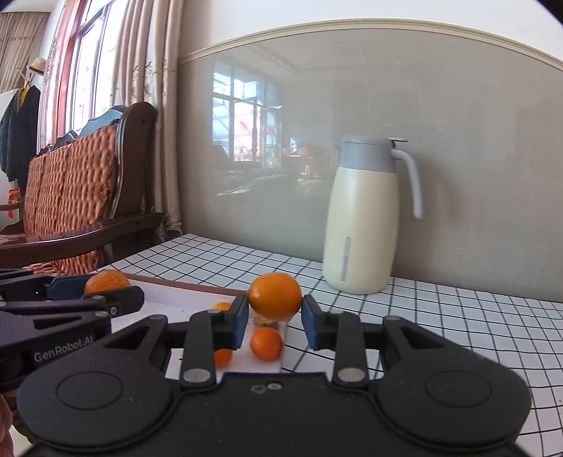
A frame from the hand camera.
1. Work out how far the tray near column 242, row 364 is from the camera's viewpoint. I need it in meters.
0.284m
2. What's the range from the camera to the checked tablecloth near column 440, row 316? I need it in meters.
0.361m
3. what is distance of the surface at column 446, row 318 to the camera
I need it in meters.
0.355m
